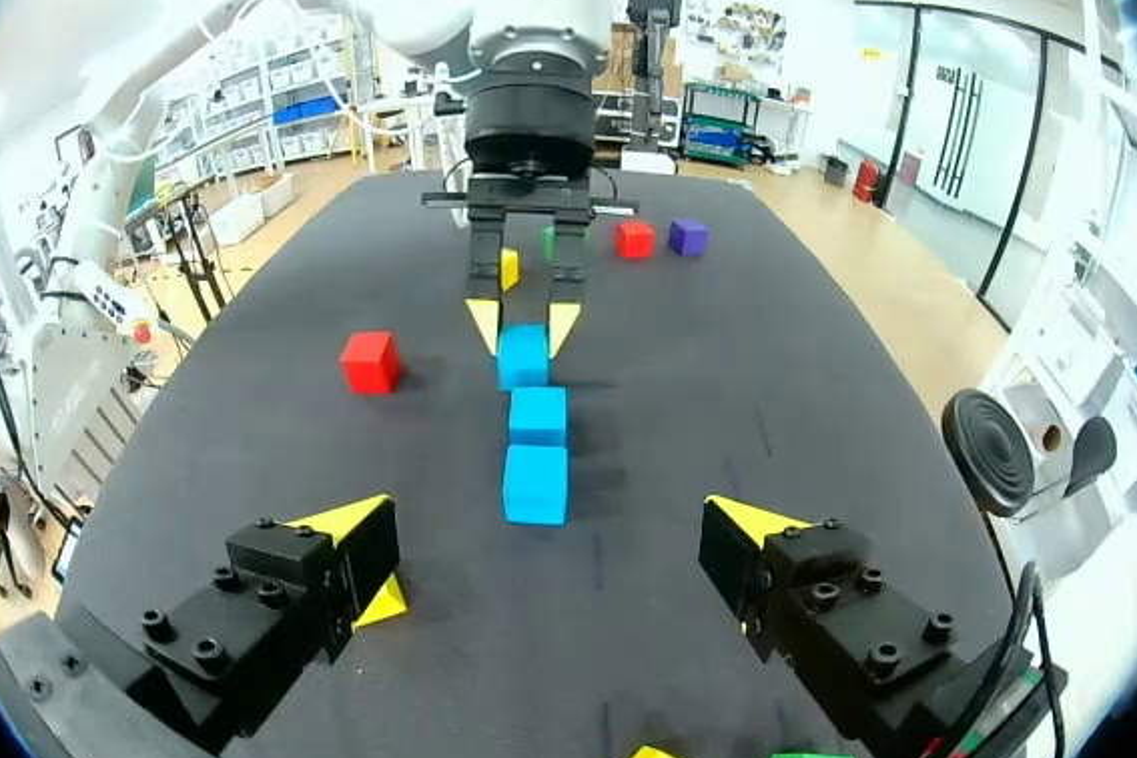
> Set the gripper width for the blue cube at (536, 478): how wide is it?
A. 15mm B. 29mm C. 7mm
B
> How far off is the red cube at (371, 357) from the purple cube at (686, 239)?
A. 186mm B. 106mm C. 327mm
C
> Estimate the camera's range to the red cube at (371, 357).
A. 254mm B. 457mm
A
